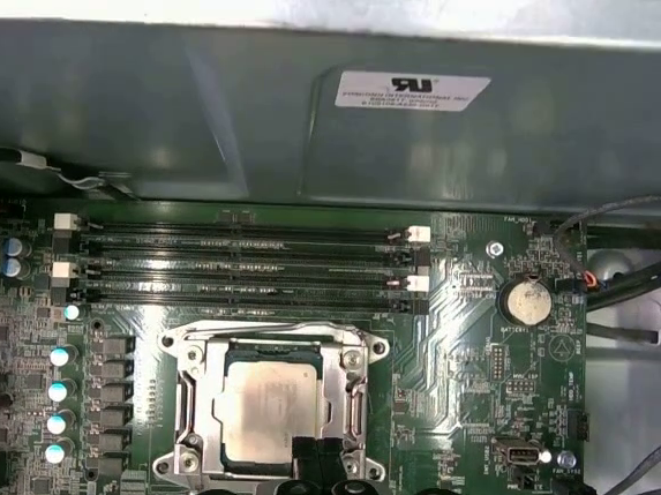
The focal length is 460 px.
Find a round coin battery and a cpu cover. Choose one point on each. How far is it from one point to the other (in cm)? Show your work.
Round coin battery: at (523, 304), depth: about 20.2 cm
Cpu cover: at (355, 387), depth: about 19.9 cm
Difference in the image plane: about 8.3 cm
Depth difference = 20.2 - 19.9 = 0.3 cm
Straight-line distance = sqrt(difference in the image plane^2 + depth difference^2) = sqrt(8.3^2 + 0.3^2) = 8.3 cm
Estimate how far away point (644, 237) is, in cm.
22.5
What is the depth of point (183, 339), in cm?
19.9
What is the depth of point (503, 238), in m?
0.209
